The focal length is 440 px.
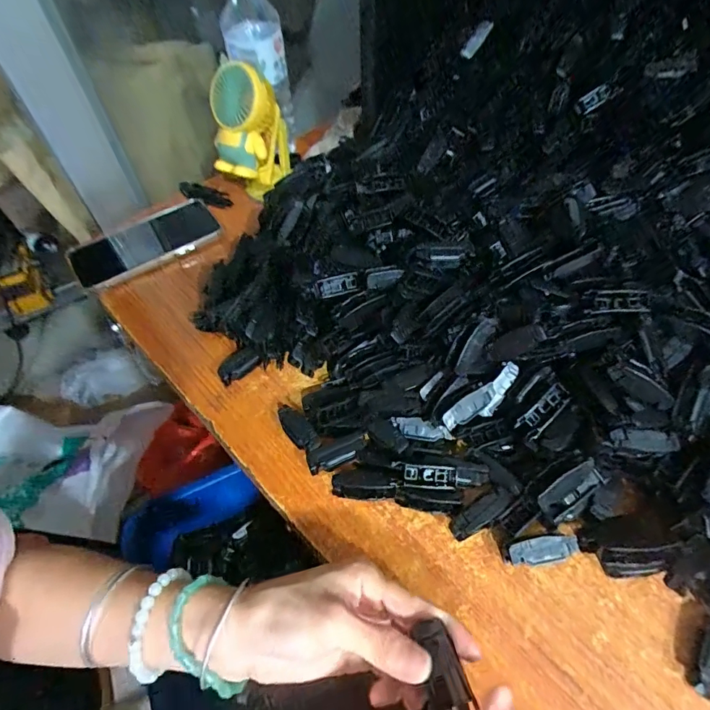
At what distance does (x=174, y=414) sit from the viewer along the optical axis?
916mm

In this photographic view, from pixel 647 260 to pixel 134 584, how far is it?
0.448 meters

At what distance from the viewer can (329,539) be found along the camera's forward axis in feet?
1.036

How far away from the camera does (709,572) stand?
274 mm

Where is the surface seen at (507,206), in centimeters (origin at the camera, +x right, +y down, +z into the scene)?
(14.4, -14.1, 41.3)

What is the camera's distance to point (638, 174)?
15.96 inches

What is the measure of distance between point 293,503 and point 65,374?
1039mm

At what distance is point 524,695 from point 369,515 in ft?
0.460

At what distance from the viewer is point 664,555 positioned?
282 mm

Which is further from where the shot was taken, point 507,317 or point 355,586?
point 507,317

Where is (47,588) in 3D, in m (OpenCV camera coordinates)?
(-0.195, 0.148, 0.276)

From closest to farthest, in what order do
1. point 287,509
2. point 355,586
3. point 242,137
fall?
point 355,586
point 287,509
point 242,137

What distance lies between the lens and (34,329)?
121.3 cm

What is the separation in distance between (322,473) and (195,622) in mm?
129

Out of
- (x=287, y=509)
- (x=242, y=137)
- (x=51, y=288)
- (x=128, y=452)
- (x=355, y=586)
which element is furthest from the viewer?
(x=51, y=288)

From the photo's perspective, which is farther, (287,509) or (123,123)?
(123,123)

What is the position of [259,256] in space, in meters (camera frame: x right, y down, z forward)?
(-0.097, -0.100, 0.441)

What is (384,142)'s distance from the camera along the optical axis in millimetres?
475

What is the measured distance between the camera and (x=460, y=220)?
402 mm

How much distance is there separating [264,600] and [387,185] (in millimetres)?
362

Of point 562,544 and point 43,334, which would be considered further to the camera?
point 43,334

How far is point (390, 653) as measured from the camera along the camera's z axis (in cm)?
22.4

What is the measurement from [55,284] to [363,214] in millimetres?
1094
